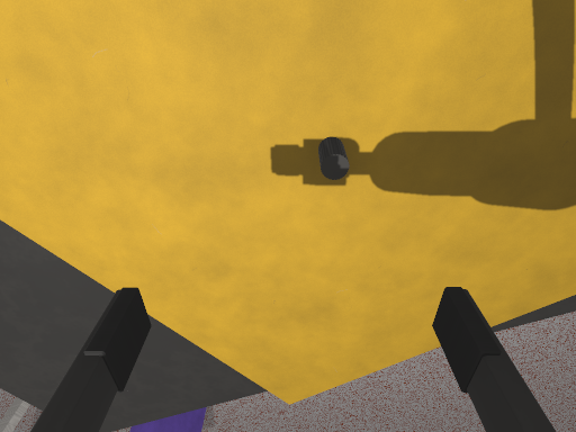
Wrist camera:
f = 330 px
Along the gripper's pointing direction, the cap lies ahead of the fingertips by 114mm.
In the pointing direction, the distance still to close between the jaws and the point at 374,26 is 142mm.
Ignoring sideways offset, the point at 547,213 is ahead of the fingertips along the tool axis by 145mm.
